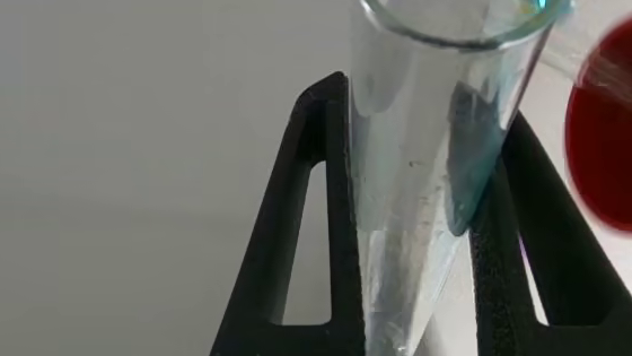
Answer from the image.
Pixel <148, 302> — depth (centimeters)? 68.2
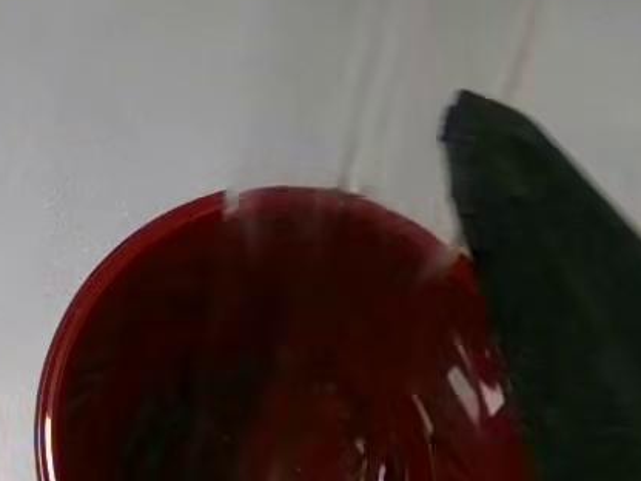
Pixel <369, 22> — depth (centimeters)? 30.2
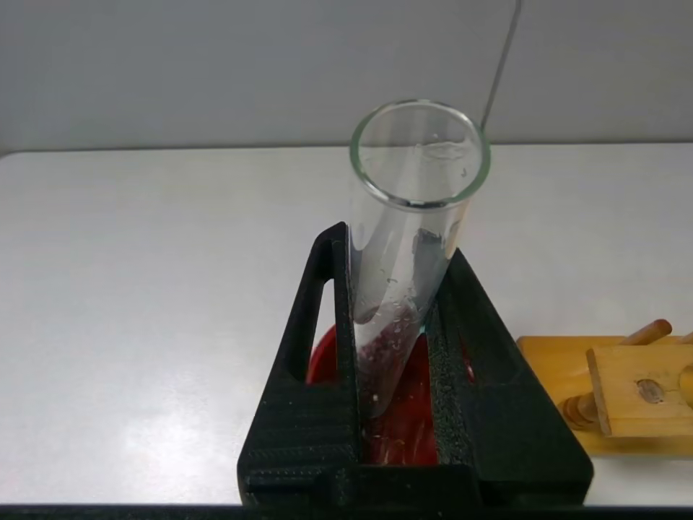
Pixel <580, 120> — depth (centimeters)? 33.9
